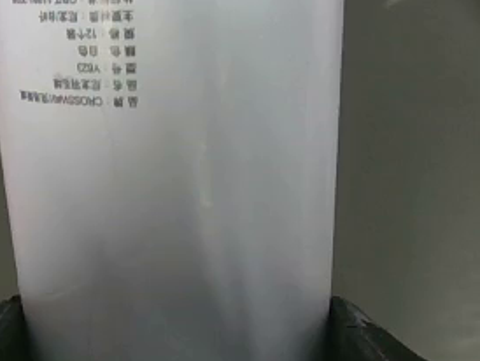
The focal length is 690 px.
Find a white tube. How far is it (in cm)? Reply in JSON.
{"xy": [165, 162], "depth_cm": 10.5}
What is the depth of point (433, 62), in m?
0.226
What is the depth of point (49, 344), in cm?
12.7
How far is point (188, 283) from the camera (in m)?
0.111
